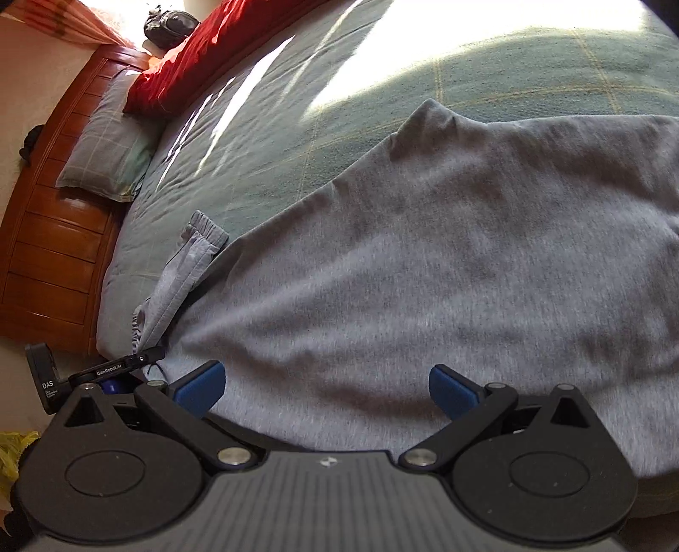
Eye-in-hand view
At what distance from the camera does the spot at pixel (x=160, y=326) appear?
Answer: approx. 17.8 inches
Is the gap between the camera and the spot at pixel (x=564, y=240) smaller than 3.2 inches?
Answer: no
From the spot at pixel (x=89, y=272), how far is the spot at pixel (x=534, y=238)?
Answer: approx. 53.6 inches
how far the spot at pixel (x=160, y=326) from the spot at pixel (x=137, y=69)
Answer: approx. 57.7 inches
